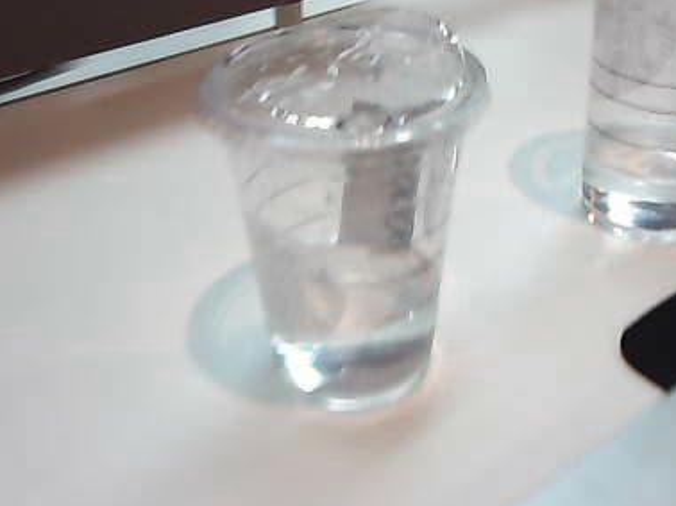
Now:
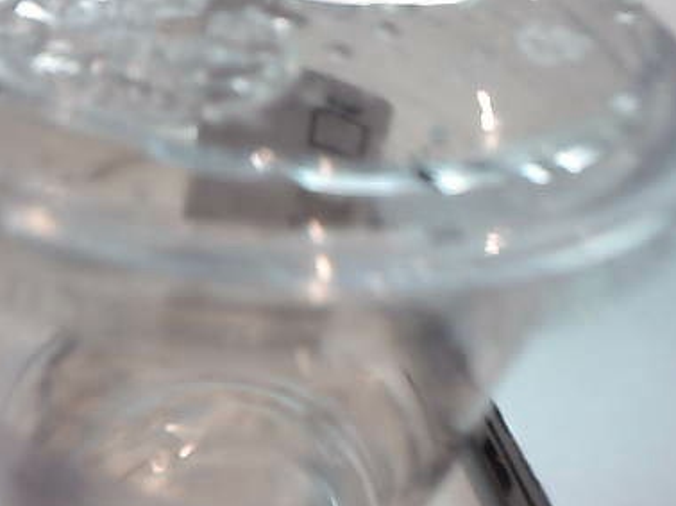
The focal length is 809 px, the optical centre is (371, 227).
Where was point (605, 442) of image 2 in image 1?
out of view
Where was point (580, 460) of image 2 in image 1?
out of view
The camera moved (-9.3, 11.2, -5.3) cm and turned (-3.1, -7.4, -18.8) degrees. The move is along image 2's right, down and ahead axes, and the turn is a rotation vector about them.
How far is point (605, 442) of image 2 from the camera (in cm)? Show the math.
In image 1: out of view, so can't triangulate
Estimated depth ≈ 18.7 cm
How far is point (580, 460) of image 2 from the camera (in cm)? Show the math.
In image 1: out of view, so can't triangulate
Estimated depth ≈ 18.2 cm
